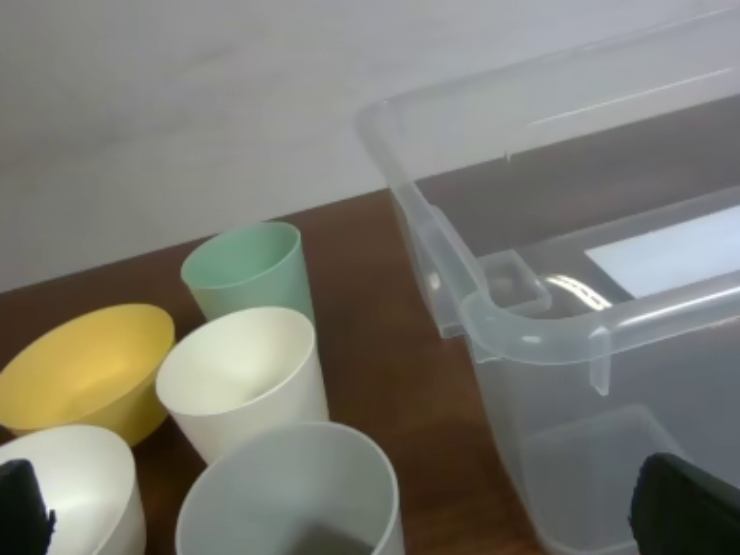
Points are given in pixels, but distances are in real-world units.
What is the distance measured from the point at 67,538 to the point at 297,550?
14.3cm

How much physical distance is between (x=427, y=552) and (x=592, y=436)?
11.1 centimetres

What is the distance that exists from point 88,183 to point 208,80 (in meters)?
0.15

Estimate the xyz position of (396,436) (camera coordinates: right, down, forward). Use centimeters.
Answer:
(1.4, 8.7, 33.9)

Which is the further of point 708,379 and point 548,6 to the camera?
point 548,6

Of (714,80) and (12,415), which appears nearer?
(12,415)

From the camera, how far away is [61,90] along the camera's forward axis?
538 mm

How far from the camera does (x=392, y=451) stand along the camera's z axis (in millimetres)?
330

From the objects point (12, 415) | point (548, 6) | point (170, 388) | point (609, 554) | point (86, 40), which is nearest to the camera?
point (609, 554)

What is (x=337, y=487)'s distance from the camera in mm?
242

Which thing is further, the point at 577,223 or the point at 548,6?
the point at 548,6

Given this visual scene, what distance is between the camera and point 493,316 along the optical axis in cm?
18.0

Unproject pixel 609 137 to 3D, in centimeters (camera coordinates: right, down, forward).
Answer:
(16.6, -9.7, 43.2)

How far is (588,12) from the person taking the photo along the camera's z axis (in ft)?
1.88

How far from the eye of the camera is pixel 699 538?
0.08m

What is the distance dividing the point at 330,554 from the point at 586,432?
12.1cm

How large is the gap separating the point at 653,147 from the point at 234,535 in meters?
0.38

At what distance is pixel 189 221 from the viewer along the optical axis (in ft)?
2.00

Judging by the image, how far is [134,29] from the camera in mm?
524

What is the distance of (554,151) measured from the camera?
1.411ft

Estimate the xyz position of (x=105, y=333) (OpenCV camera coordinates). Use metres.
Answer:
(-0.188, 0.040, 0.432)

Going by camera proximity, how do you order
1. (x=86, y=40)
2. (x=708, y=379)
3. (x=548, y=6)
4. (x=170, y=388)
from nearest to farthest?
(x=708, y=379), (x=170, y=388), (x=86, y=40), (x=548, y=6)

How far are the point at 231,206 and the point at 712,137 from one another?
1.365 feet
